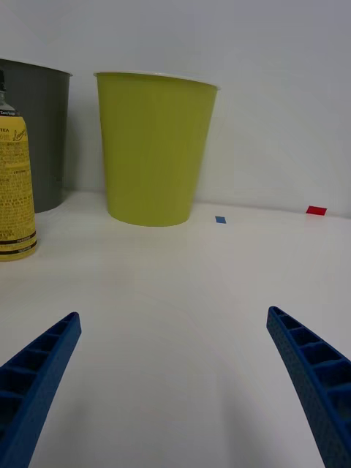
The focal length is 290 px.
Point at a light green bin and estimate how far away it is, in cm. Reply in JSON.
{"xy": [153, 142], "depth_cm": 43.2}
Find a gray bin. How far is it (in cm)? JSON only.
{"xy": [43, 99], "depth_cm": 43.4}
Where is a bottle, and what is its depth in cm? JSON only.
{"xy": [17, 221], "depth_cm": 33.2}
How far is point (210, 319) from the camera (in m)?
0.285
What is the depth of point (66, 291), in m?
0.303
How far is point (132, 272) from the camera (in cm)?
35.2
